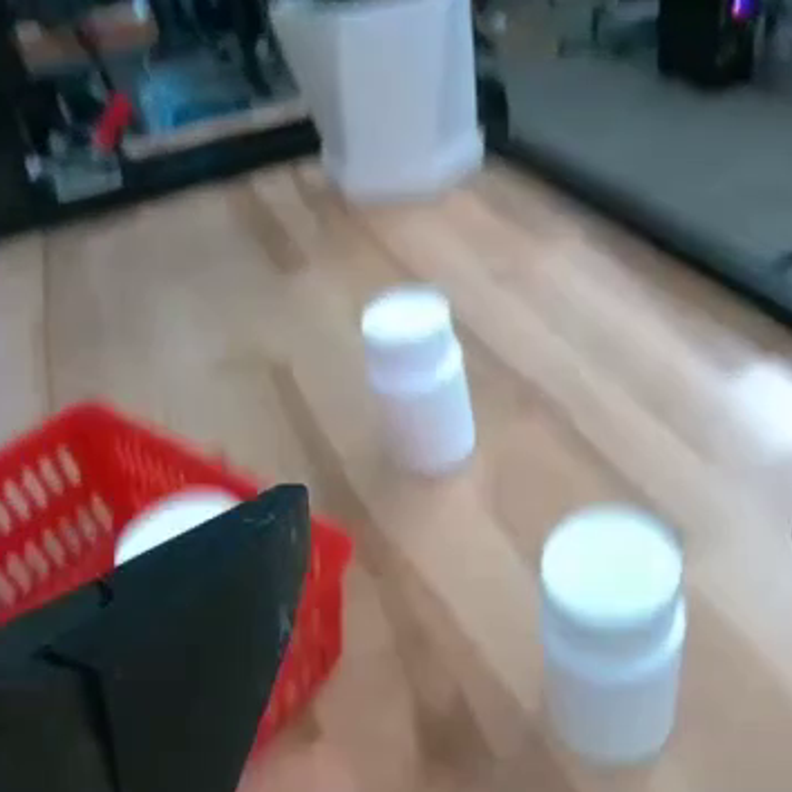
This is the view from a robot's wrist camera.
Straight-line range from the fingertips to the bottle at [614, 607]: 7 cm.
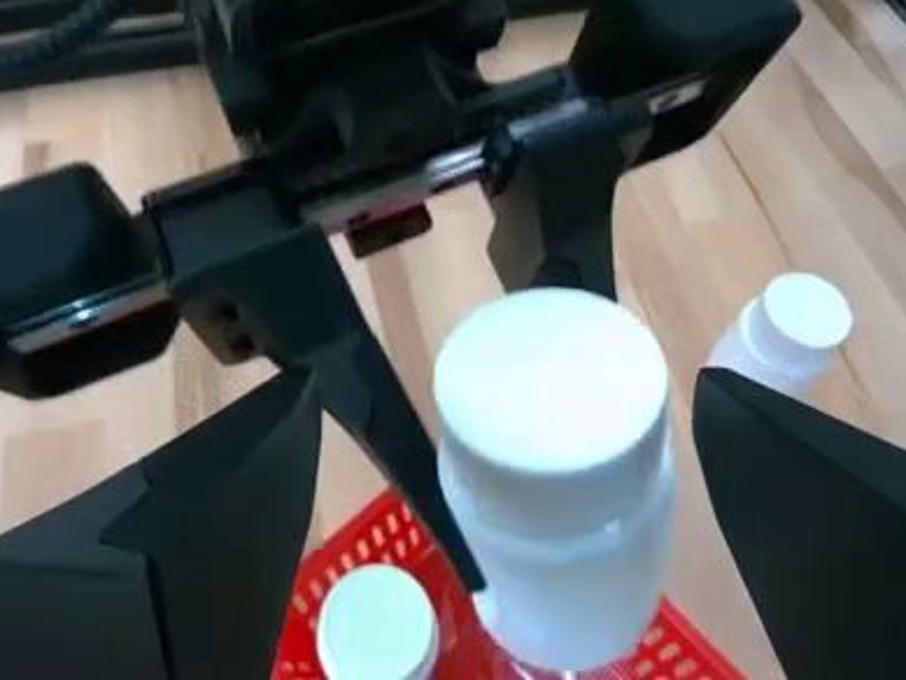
Straight-line range from the fingertips to the cap at [376, 620]: 15 cm.
